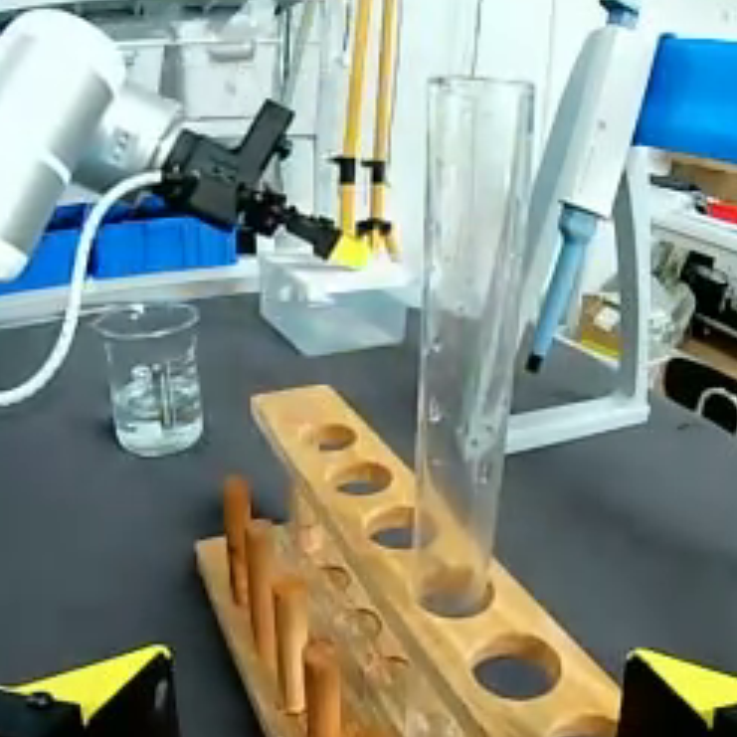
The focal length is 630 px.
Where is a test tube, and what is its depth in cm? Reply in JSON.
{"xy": [481, 120], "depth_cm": 10.3}
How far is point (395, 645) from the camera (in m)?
0.234
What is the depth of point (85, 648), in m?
0.234
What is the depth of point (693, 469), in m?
0.396
